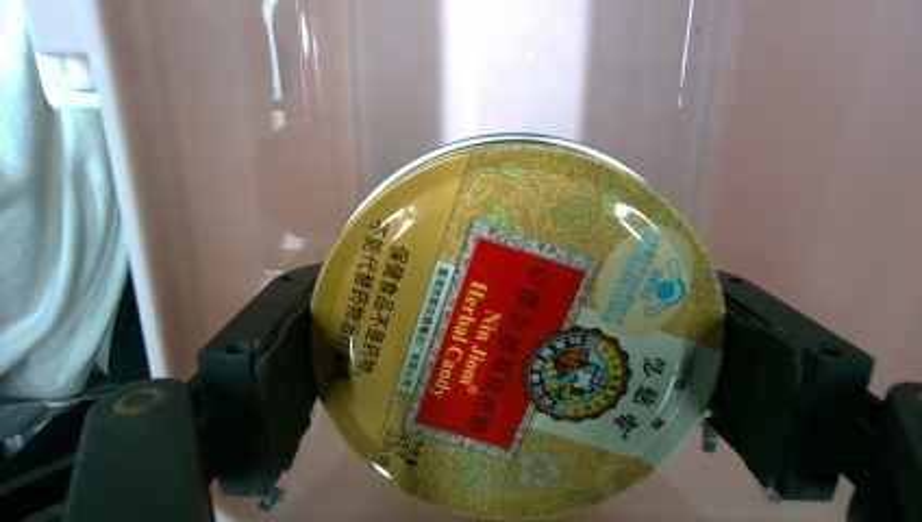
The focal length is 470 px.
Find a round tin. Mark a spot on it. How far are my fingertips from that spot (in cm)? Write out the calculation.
Where the fingertips would meet: at (497, 288), depth: about 11.2 cm
Round tin: at (516, 307), depth: about 6.8 cm
Ahead = object depth - fingertip depth = 6.8 - 11.2 = -4.4 cm
Right of the fingertips: about -0.1 cm
Down from the fingertips: about 0.0 cm
Straight-line distance = sqrt(ahead^2 + right^2 + down^2) = sqrt((-4.4)^2 + (-0.1)^2 + 0.0^2) = 4.4 cm
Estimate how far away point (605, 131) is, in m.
0.191
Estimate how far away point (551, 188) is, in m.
0.064
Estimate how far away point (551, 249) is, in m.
0.066
